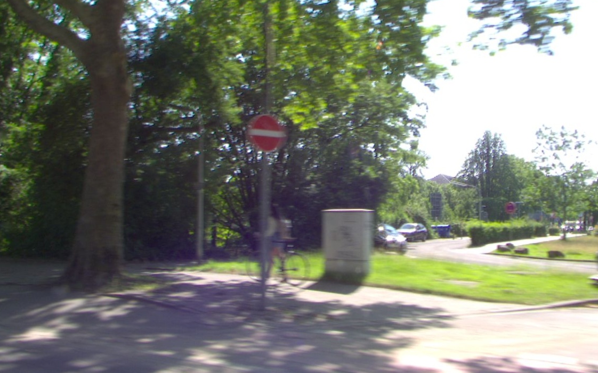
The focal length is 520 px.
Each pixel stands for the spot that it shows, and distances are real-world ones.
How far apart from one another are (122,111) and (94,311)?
4.69 metres

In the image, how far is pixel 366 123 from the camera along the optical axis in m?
30.9

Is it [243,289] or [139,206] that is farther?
[139,206]

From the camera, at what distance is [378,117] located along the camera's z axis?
3089cm

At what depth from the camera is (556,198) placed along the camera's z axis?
41077mm

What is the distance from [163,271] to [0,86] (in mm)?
12342

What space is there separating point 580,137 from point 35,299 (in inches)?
1597

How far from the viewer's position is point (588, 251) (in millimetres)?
27764

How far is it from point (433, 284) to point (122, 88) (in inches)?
298

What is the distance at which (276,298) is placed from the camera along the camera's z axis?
370 inches

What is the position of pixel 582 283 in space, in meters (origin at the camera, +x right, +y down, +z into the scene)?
(6.06, 1.99, 10.83)

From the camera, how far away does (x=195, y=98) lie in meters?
18.5

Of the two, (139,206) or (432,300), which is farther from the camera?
(139,206)

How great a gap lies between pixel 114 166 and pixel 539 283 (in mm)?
9385

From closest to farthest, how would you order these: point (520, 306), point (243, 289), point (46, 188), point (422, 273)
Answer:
point (520, 306) < point (243, 289) < point (422, 273) < point (46, 188)

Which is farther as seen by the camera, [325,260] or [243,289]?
[325,260]

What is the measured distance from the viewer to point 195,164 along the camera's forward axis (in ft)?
56.8

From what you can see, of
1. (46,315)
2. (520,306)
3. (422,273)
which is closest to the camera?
(46,315)

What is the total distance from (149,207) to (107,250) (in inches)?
284

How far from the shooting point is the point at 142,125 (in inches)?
675

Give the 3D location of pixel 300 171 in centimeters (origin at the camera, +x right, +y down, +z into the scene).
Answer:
(11, -60, 2126)

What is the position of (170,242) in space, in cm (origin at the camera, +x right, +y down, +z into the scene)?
(-441, 189, 1826)

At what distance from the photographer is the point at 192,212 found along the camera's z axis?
62.2 feet
